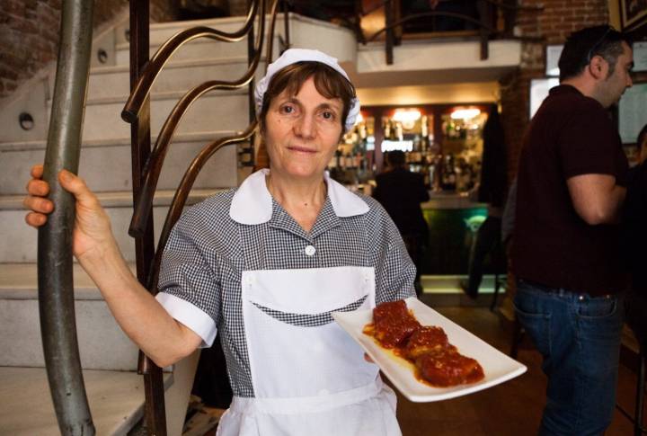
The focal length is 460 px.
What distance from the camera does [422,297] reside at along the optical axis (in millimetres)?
5914

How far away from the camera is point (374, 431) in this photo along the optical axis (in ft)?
3.98

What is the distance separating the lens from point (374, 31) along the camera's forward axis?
5.92 m

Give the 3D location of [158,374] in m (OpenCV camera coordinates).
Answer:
(-0.44, 0.42, 1.22)

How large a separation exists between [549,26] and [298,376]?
437 centimetres

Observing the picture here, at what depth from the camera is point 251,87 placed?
8.47 ft

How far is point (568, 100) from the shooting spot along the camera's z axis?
1833 mm

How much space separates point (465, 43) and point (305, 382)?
411 cm

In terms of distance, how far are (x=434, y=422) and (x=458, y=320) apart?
94.2 inches

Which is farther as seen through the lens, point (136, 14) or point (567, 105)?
point (567, 105)

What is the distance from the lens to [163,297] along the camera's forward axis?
1.08m

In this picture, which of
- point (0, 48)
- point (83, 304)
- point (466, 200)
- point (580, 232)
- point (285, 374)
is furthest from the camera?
point (466, 200)

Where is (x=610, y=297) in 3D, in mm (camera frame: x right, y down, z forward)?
(1128, 311, 1802)

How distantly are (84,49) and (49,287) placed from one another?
31cm

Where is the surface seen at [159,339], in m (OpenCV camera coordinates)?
(-0.36, 0.27, 1.01)

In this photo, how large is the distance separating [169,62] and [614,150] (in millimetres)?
2776

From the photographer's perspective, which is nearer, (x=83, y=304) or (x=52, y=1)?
(x=83, y=304)

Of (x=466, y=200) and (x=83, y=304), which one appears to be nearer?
(x=83, y=304)

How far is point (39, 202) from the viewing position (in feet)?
1.93

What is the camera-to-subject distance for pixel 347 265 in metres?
1.26

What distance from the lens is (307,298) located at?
1.20 metres

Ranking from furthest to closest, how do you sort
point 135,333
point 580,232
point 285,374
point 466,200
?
point 466,200 → point 580,232 → point 285,374 → point 135,333

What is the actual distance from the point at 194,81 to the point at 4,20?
107 centimetres
